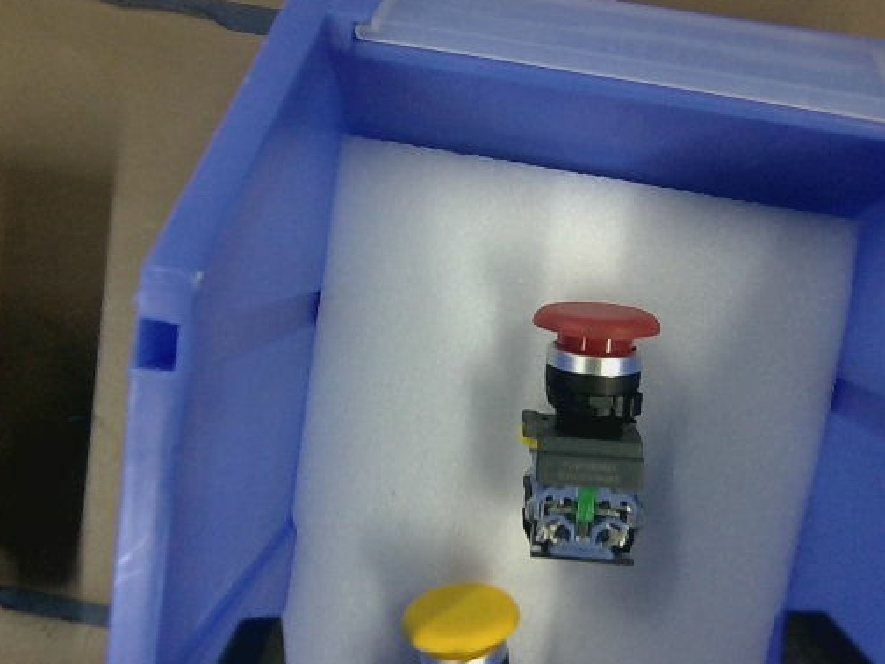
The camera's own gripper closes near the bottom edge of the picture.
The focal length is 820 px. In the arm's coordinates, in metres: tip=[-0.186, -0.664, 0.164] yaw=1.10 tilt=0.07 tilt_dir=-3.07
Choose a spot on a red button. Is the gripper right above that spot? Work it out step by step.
Red button: at (592, 329)
Where the gripper would land: (520, 510)
Offset right in the picture ≈ 0.023 m
Offset up in the picture ≈ 0.057 m
Picture right, in the arm's axes = (cos(yaw), sin(yaw)) = (cos(1.10), sin(1.10)) = (0.454, 0.891)
Picture up, in the arm's axes = (-sin(yaw), cos(yaw)) = (-0.891, 0.454)
Move = offset right × picture right + offset up × picture up = 0.023 × (0.454, 0.891) + 0.057 × (-0.891, 0.454) = (-0.040, 0.046) m
Goal = tip + move = (-0.186, -0.664) + (-0.040, 0.046) = (-0.226, -0.618) m
Length of the move = √((-0.040)² + 0.046²) = 0.061 m
Lined up (within 0.02 m)? 0.061 ≥ 0.02, so no
